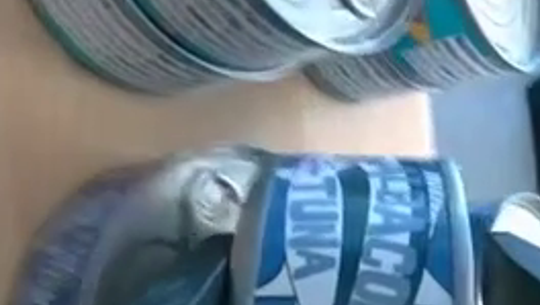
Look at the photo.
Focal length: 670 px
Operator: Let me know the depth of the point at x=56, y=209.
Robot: Close to 0.161 m.
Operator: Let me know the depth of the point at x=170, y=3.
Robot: Close to 0.135 m.
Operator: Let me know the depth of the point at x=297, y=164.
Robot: Close to 0.103 m.
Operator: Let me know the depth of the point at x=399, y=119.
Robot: Close to 0.277 m.
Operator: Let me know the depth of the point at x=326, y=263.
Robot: Close to 0.090 m.
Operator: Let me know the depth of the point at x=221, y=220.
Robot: Close to 0.131 m.
